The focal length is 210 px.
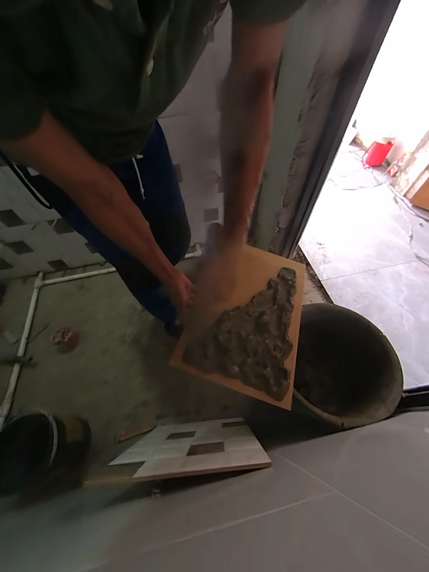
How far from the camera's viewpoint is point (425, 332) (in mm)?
856

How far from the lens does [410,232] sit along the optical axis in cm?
118.6

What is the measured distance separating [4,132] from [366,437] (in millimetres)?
754

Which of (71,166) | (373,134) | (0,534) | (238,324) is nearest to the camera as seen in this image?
(71,166)

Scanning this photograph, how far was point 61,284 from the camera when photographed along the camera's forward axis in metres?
1.129

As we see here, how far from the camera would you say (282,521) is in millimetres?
394

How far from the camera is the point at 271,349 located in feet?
1.767

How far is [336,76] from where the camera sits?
520mm

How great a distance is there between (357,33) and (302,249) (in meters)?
0.796

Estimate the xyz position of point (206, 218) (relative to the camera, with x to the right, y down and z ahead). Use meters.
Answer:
(-0.043, -0.353, 1.091)

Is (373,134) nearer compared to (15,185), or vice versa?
(15,185)

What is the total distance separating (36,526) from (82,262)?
103.9 cm

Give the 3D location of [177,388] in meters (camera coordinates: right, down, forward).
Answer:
(-0.149, 0.413, 0.840)

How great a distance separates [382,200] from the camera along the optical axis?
143.1 cm

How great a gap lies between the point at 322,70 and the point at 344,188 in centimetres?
138.8

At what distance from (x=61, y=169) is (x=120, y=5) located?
175 mm

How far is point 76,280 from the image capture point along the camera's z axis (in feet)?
3.701

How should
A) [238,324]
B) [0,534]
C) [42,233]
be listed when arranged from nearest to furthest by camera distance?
1. [238,324]
2. [0,534]
3. [42,233]

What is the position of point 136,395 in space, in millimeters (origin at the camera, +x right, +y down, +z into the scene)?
(-305, 427, 813)

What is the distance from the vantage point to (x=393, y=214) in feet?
4.317

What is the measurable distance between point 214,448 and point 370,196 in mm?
1848

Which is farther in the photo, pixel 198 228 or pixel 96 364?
pixel 198 228
